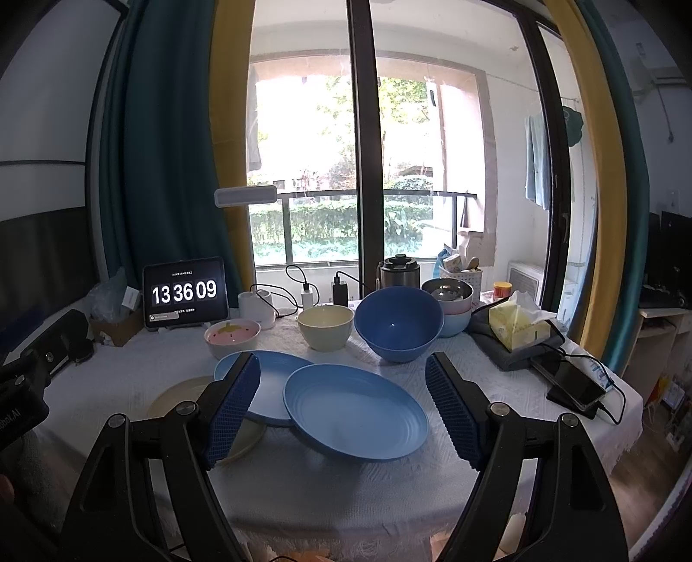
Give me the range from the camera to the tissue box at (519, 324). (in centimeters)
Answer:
About 40.9 centimeters from the camera.
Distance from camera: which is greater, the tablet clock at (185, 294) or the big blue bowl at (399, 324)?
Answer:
It would be the tablet clock.
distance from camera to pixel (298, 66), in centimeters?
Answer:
The depth is 159.5 centimeters.
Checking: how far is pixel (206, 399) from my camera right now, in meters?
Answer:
0.080 meters from the camera.
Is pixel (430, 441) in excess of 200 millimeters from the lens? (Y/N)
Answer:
Y.
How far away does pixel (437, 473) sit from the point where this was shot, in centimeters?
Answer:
I'd estimate 23.9 centimeters.
